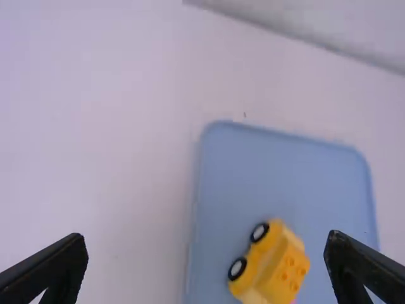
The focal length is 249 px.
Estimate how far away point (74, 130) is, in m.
0.280
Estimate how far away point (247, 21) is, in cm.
41.0
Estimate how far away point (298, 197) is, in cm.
34.3
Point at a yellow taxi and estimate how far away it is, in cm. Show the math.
Pixel: (269, 258)
Edge pixels: (247, 252), (301, 286)
Size in pixels = sqrt((301 - 247)^2 + (286 - 252)^2) = 64 px
Actual size ≈ 6.5 cm
Distance = focal length * actual size / size in pixels = 249 * 6.5 / 64 = 25.3 cm
